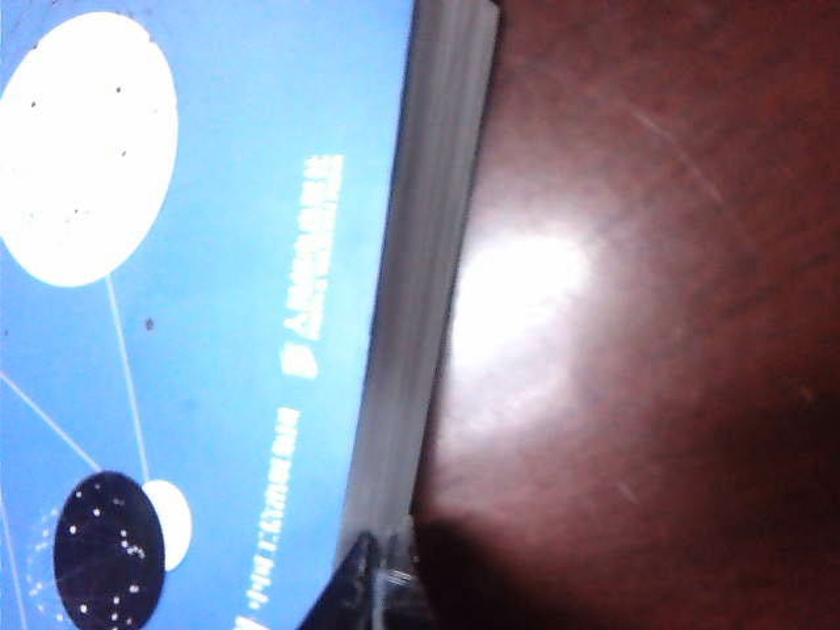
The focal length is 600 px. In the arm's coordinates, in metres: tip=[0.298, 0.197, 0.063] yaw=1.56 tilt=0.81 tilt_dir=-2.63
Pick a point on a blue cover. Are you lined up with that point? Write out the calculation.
Blue cover: pixel (290, 84)
Where the gripper would land if lowered straight down: (424, 524)
Error right in the picture ≈ -0.020 m
Error up in the picture ≈ 0.082 m
Picture right, in the arm's axes = (cos(yaw), sin(yaw)) = (cos(1.56), sin(1.56)) = (0.011, 1.000)
Picture up, in the arm's axes = (-sin(yaw), cos(yaw)) = (-1.000, 0.011)
Move = error right * picture right + error up * picture up = -0.020 * (0.011, 1.000) + 0.082 * (-1.000, 0.011) = (-0.082, -0.019) m
Target = tip + move = (0.298, 0.197) + (-0.082, -0.019) = (0.216, 0.178) m
Distance to move = sqrt((-0.082)^2 + (-0.019)^2) = 0.084 m
Lined up (within 0.02 m)? 0.084 >= 0.02, so no
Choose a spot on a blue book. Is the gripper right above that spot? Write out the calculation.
Blue book: pixel (208, 416)
Where the gripper would land if lowered straight down: (424, 524)
Error right in the picture ≈ -0.041 m
Error up in the picture ≈ 0.019 m
Picture right, in the arm's axes = (cos(yaw), sin(yaw)) = (cos(1.56), sin(1.56)) = (0.011, 1.000)
Picture up, in the arm's axes = (-sin(yaw), cos(yaw)) = (-1.000, 0.011)
Move = error right * picture right + error up * picture up = -0.041 * (0.011, 1.000) + 0.019 * (-1.000, 0.011) = (-0.019, -0.041) m
Target = tip + move = (0.298, 0.197) + (-0.019, -0.041) = (0.279, 0.156) m
Distance to move = sqrt((-0.019)^2 + (-0.041)^2) = 0.045 m
Lined up (within 0.02 m)? 0.045 >= 0.02, so no
